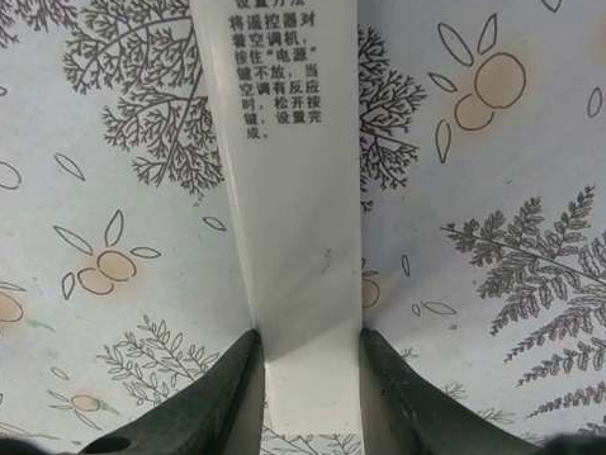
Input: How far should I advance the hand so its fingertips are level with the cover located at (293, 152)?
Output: 0.3 inches
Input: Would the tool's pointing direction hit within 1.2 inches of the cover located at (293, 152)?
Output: No
